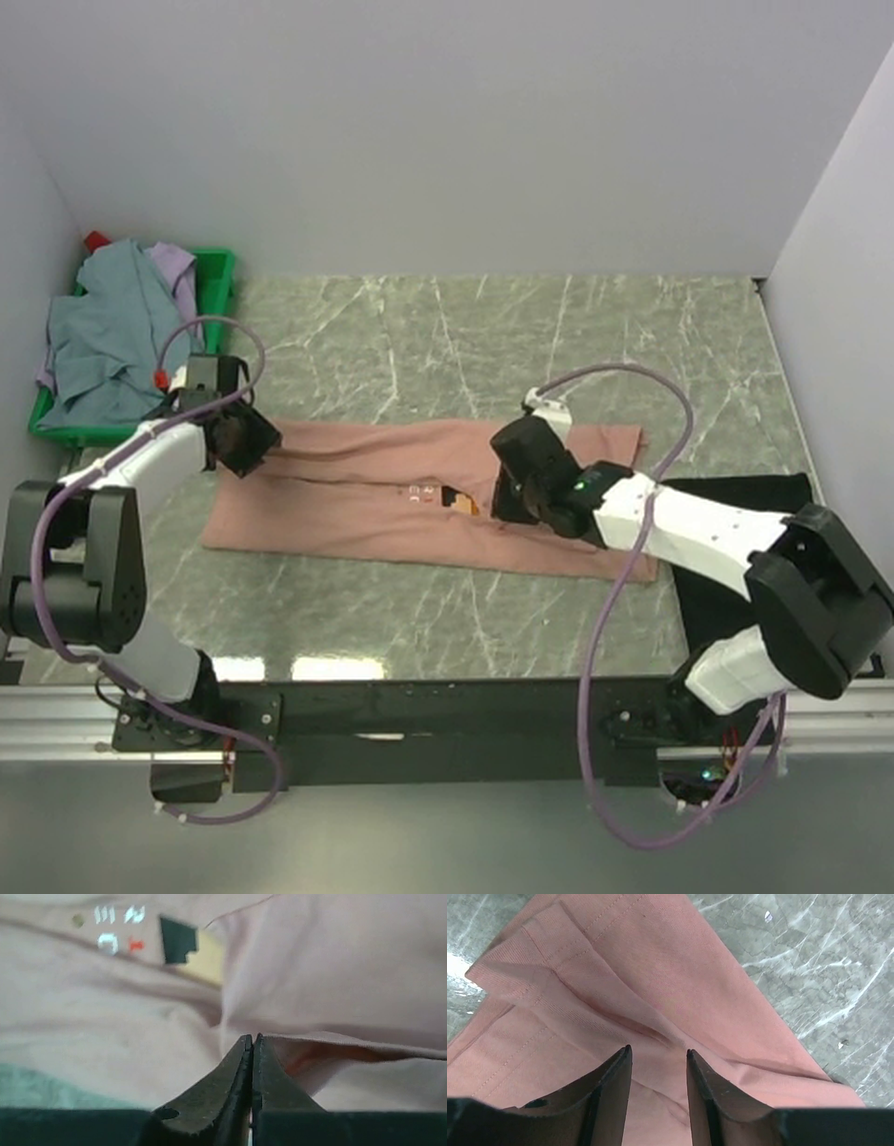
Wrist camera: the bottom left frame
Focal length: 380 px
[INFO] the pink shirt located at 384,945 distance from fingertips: 3.0in
